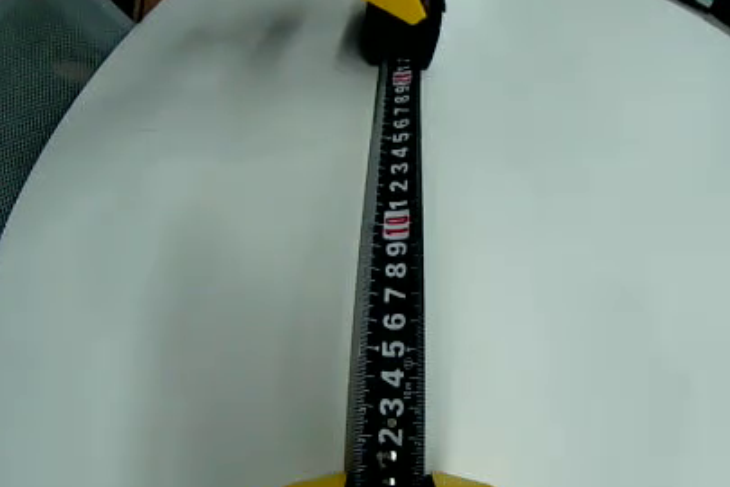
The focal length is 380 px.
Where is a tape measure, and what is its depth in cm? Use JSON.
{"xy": [386, 381], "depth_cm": 12.5}
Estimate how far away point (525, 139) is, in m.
0.187
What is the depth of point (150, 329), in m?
0.141
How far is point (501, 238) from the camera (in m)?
0.163
